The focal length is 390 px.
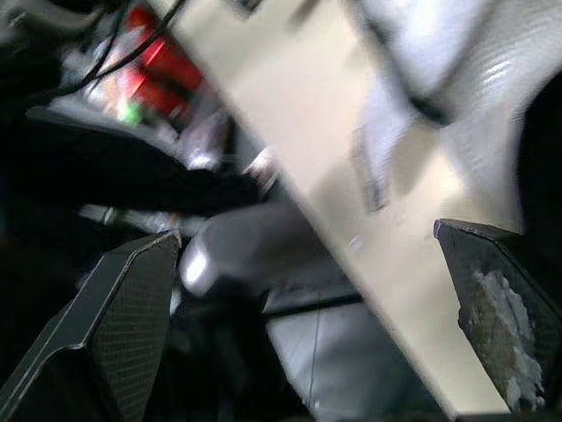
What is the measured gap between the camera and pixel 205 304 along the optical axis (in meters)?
0.345

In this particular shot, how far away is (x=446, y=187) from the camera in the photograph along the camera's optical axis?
0.133 meters

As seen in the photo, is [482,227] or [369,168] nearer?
[482,227]

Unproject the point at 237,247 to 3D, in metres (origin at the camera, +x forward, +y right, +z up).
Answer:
(0.358, -0.040, -0.034)

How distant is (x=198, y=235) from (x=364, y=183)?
0.795ft

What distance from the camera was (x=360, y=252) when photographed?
154mm

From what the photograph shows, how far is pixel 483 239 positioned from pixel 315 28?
0.159 meters

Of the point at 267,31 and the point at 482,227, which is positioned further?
the point at 267,31

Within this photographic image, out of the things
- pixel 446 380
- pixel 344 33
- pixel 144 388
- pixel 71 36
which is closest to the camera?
pixel 144 388

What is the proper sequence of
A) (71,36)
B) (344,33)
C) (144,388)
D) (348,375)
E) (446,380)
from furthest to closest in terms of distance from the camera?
(348,375) → (71,36) → (344,33) → (446,380) → (144,388)

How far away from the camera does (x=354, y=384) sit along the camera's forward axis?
84.3cm

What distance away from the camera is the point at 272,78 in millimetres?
213

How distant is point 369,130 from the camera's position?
0.151m

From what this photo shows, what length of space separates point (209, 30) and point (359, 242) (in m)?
0.194

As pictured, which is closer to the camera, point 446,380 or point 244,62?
point 446,380

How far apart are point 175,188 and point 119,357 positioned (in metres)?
0.860

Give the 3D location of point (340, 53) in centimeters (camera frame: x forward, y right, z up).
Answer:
(18.5, 2.8, 7.6)

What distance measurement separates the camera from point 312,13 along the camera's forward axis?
0.203 metres

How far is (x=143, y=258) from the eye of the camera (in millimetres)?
81

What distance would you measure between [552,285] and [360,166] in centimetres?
10.4

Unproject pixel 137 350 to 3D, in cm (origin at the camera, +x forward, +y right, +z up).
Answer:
(7.4, -2.7, -2.6)

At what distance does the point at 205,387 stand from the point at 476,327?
0.723 feet

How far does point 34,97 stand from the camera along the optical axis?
25.1cm
